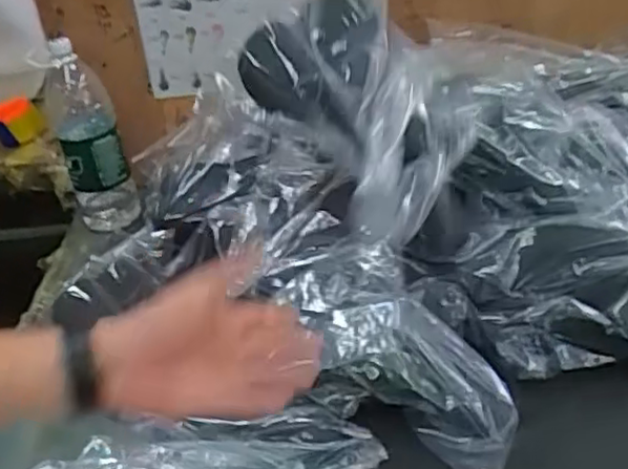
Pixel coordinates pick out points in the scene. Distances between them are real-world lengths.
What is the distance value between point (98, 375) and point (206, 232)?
0.471 meters

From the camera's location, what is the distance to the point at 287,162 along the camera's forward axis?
0.956 m

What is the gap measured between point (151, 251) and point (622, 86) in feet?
2.356

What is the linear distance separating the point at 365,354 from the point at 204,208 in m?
0.315

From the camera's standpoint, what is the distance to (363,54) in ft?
2.071

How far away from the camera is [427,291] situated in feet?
2.586

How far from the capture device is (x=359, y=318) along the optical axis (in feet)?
2.424

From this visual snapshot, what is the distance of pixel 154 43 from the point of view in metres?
1.171

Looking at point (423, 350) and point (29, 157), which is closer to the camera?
point (423, 350)

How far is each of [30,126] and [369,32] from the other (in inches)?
33.65

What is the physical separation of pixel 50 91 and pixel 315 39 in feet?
1.965

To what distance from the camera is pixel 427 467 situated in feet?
2.369

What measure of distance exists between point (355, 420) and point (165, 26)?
72.6 cm

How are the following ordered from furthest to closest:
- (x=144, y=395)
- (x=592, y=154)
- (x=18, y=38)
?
(x=18, y=38)
(x=592, y=154)
(x=144, y=395)

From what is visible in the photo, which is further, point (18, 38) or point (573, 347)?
point (18, 38)

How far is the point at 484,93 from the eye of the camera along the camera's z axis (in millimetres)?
847

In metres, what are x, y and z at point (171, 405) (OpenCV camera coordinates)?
(-0.096, 0.116, 0.477)

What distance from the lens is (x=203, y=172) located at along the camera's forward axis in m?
0.973

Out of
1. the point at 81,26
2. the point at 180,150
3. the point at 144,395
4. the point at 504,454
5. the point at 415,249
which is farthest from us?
the point at 81,26

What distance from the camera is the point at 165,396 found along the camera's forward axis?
0.469 m

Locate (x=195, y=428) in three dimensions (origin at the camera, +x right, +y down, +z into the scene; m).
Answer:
(-0.127, 0.208, 0.756)

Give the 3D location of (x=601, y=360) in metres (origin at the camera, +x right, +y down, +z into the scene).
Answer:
(0.321, 0.141, 0.803)

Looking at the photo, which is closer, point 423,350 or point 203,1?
point 423,350
